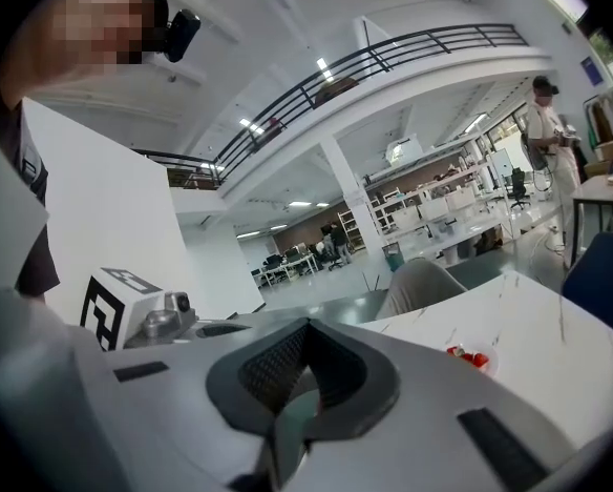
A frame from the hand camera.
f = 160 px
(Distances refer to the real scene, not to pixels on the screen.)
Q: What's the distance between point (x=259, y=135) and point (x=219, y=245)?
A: It's about 9.6 ft.
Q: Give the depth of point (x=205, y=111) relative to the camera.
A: Approximately 9.1 ft.
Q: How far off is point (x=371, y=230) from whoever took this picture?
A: Point (x=371, y=230) sits about 6.6 ft away.
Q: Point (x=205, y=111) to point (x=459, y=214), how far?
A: 17.9 ft
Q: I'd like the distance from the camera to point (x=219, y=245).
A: It's roughly 13.3 ft from the lens.
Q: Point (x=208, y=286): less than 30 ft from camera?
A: Yes.
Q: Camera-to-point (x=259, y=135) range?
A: About 8.8 ft.
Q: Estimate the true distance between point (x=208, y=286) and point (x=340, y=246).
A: Just about 12.7 ft.
